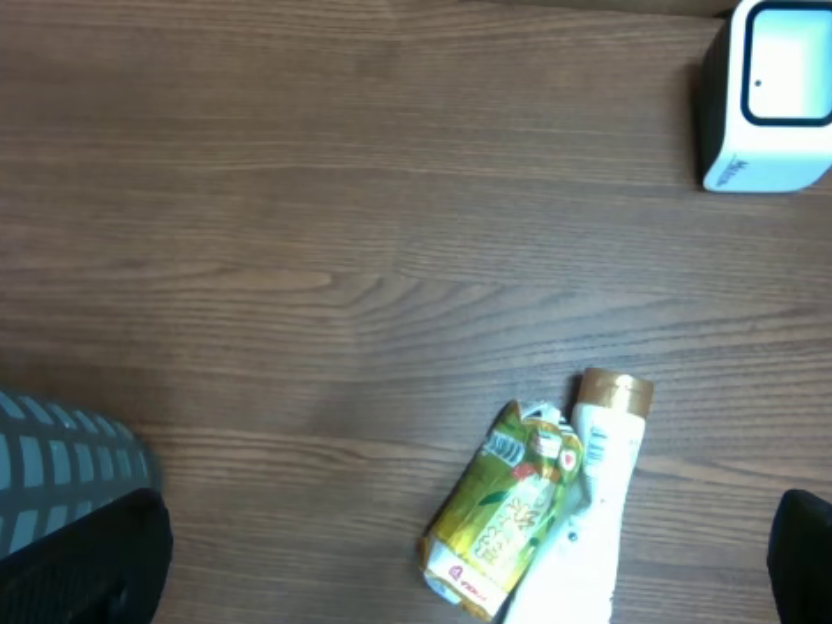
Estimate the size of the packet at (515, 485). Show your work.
Real size ≈ 13.4 cm
Edge pixels: (446, 597), (559, 416)
Size in the image = √((559 - 446)² + (597 - 416)²) = 213 px
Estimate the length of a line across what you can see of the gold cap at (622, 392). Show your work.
Real size ≈ 4.7 cm
Edge pixels: (582, 383), (651, 400)
Size in the image = √((651 - 582)² + (400 - 383)²) = 71 px
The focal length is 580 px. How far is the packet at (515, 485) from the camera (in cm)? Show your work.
Depth = focal length × real size / size in the image = 580 × 13.4 / 213 = 36.5 cm
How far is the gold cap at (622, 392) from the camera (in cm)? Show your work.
Depth = focal length × real size / size in the image = 580 × 4.7 / 71 = 38.4 cm
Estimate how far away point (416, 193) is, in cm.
45.6
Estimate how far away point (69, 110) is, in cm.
46.7
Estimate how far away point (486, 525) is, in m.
0.36
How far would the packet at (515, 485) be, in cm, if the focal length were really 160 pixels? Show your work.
Depth = focal length × real size / size in the image = 160 × 13.4 / 213 = 10.1 cm
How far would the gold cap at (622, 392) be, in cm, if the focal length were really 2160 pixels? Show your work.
Depth = focal length × real size / size in the image = 2160 × 4.7 / 71 = 143.0 cm
